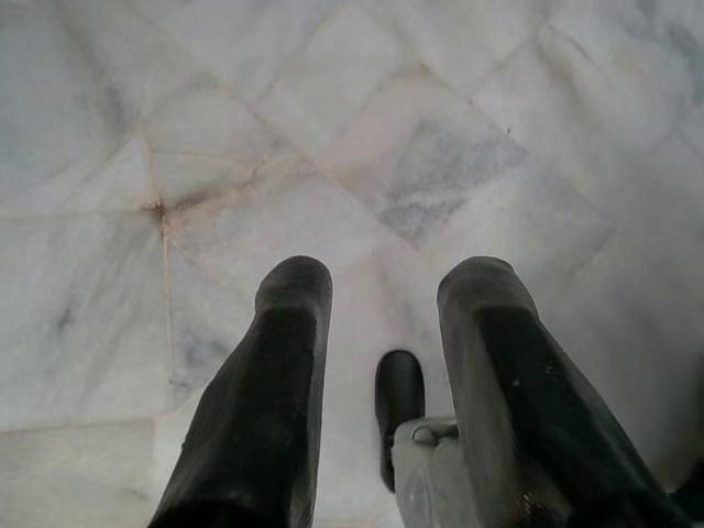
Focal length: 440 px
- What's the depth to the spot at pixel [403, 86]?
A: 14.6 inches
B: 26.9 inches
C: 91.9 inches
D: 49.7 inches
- B
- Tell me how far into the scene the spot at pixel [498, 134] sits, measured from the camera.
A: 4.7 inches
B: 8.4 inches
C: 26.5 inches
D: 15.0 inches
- C
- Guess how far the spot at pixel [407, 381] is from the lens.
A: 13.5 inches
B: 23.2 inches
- B
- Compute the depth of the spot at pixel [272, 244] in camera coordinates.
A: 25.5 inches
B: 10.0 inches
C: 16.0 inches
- A
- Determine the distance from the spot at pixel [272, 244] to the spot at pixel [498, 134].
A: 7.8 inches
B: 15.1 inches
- B
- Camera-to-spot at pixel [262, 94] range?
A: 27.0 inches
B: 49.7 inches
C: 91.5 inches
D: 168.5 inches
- A
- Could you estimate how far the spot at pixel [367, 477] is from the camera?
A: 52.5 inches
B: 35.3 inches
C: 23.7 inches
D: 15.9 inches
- C
